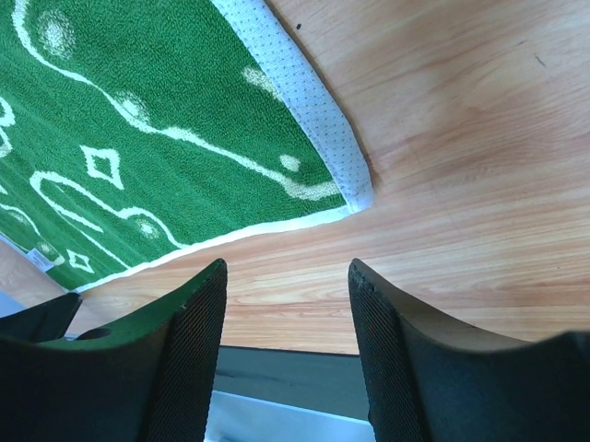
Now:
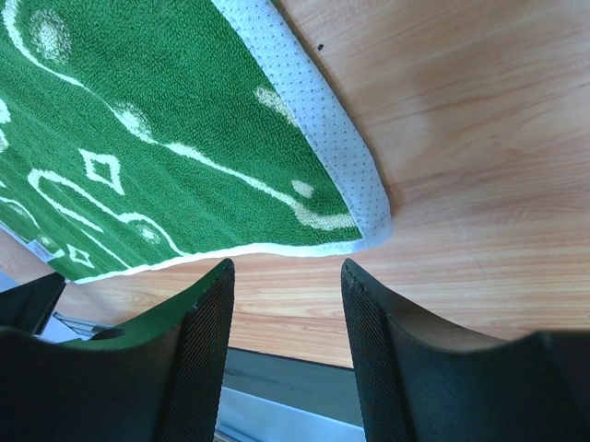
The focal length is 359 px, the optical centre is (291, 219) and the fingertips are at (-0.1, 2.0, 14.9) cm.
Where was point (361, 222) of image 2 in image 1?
[344, 189]
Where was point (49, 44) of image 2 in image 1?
[55, 41]
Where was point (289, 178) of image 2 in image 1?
[277, 153]
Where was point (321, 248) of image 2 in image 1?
[309, 218]
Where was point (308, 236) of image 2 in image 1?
[297, 208]
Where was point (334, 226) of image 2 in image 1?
[320, 196]
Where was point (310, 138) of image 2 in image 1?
[293, 111]
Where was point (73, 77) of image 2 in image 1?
[76, 72]
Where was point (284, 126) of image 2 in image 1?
[270, 102]
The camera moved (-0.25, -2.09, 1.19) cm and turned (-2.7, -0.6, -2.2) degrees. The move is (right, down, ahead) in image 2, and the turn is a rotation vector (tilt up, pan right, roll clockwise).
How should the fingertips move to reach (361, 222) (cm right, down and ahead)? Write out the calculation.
Match in image 1: (344, 189)
Lens distortion: small
With the camera's turn undone = (344, 189) rotated by (2.7, 0.6, 2.2) degrees = (350, 174)
Shift in y = 174 - 222 = -48 px
Pixels from centre = 174 - 219 = -45 px
Depth = (focal length · move down - pixels from centre · move ahead) / shift = (359 · (-2.09) - (-45) · 1.19) / (-48) = (-750.31 - (-53.55)) / (-48) = -696.76 / (-48) = 14.5 cm
Right of the camera = (x - centre x) · depth / focal length = (361 - 291) · 14.5 / 359 = 2.8 cm
Down from the camera = (y - centre y) · depth / focal length = (222 - 219) · 14.5 / 359 = 0.1 cm
From the fingertips = (right, down, depth) - fingertips = (2.8, 0.1, 14.5) - (-0.1, 2.0, 14.9) = (2.9, -1.9, -0.4) cm
Would the fingertips close on that exact spot? maybe
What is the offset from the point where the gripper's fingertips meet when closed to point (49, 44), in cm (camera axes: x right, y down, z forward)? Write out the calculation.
Match in image 1: (55, 41)
Lens distortion: small
With the camera's turn undone = (55, 41) rotated by (2.7, 0.6, 2.2) degrees = (62, 12)
Shift in y = 12 - 44 = -32 px
Pixels from centre = 12 - 219 = -207 px
Depth = (focal length · move down - pixels from centre · move ahead) / shift = (359 · (-2.09) - (-207) · 1.19) / (-32) = (-750.31 - (-246.33)) / (-32) = -503.98 / (-32) = 15.7 cm
Right of the camera ≈ -10.7 cm
Down from the camera ≈ -7.8 cm
From the fingertips = (right, down, depth) - fingertips = (-10.7, -7.8, 15.7) - (-0.1, 2.0, 14.9) = (-10.6, -9.8, 0.8) cm
Would the fingertips close on that exact spot? no
